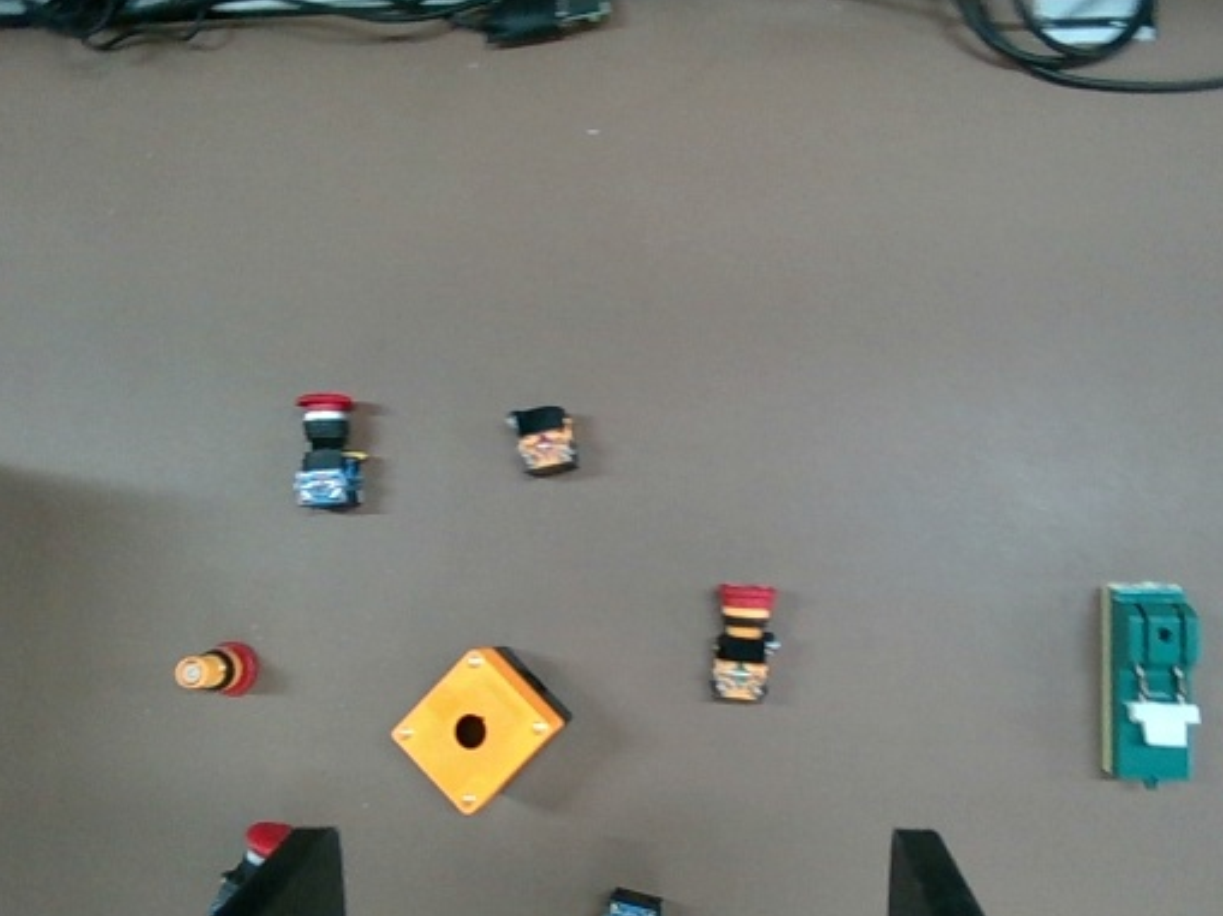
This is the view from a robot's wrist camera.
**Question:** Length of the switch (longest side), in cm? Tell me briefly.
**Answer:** around 12.4cm

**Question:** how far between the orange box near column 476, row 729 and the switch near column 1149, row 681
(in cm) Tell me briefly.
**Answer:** Close to 41.8cm.

